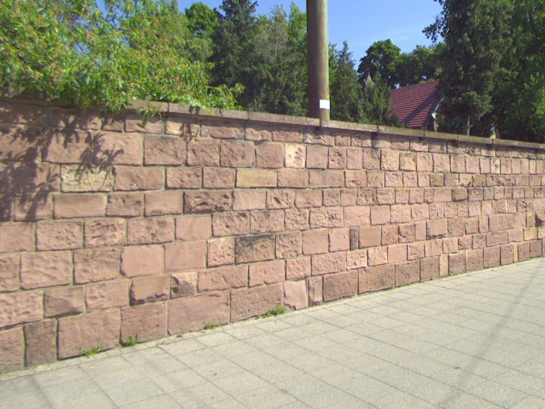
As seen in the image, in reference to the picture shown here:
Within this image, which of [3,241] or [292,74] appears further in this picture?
[292,74]

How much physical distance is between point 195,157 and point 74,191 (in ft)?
3.37

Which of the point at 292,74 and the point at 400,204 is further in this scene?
the point at 292,74

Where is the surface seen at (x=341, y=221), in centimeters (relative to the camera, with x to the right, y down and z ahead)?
(78, 18, 547)

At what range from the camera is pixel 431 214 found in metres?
6.41

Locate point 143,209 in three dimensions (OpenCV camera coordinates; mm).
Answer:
(-1055, 32, 4201)

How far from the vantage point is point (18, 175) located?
370cm

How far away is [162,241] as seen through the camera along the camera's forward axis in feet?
14.1

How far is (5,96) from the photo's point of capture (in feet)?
11.9

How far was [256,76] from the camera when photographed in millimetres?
25625

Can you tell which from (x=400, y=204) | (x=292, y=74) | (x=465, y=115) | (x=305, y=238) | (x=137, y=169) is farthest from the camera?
(x=292, y=74)

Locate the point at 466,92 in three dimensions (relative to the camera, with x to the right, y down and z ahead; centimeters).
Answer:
(682, -376, 1645)

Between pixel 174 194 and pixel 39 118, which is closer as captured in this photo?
pixel 39 118

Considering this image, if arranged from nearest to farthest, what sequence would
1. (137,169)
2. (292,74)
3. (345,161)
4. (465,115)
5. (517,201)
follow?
(137,169), (345,161), (517,201), (465,115), (292,74)

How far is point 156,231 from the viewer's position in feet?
14.0

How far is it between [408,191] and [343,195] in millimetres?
1138

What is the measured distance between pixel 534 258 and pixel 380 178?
13.0 ft

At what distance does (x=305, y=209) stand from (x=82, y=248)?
86.5 inches

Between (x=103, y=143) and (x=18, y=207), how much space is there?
741 millimetres

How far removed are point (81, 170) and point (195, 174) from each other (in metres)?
0.94

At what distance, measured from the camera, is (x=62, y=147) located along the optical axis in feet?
12.7

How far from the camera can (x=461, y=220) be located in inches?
268

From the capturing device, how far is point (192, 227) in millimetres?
4463
